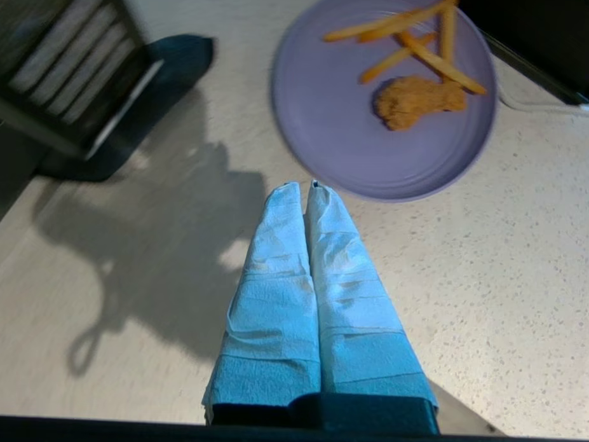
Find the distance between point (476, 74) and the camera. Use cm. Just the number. 37.5
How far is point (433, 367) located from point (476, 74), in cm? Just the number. 26.3
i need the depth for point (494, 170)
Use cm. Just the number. 39.5
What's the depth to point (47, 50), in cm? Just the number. 20.8
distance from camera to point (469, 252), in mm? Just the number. 387
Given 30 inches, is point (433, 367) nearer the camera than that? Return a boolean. True
